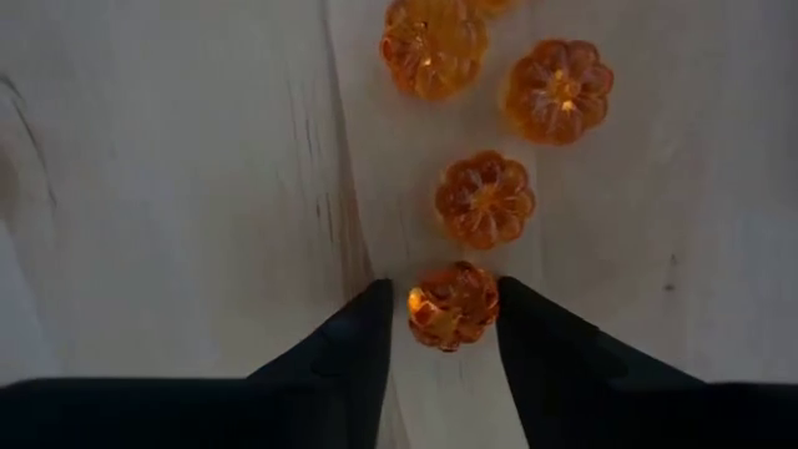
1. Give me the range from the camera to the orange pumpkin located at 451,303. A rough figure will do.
Maybe 9 cm.
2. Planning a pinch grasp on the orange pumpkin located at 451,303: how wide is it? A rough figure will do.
It's about 2 cm across.
